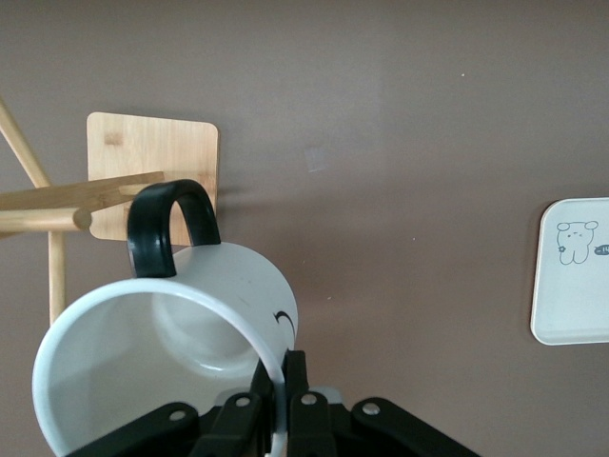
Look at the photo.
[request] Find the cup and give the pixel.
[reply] [171, 332]
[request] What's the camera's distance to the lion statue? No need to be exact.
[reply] I can't find the lion statue in this picture.
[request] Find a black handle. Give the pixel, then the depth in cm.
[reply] [166, 223], 13 cm
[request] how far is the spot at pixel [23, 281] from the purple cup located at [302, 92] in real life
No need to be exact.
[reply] I can't spot any purple cup.
